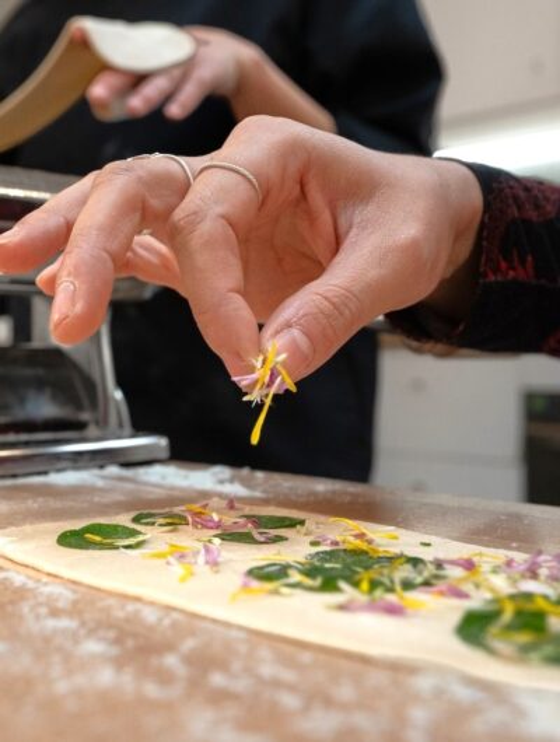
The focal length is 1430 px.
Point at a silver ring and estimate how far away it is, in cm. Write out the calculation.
Location: (233, 170)
Edges: (205, 163), (259, 186)
Size in the image = sqrt((259 - 205)^2 + (186 - 163)^2) = 59 px
Physical size: about 1.8 cm
Distance from the camera = focal length * physical size / size in the image = 1430 * 1.8 / 59 = 43.6 cm
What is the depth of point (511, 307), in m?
0.528
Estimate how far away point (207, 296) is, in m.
0.416
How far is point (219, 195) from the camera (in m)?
0.427
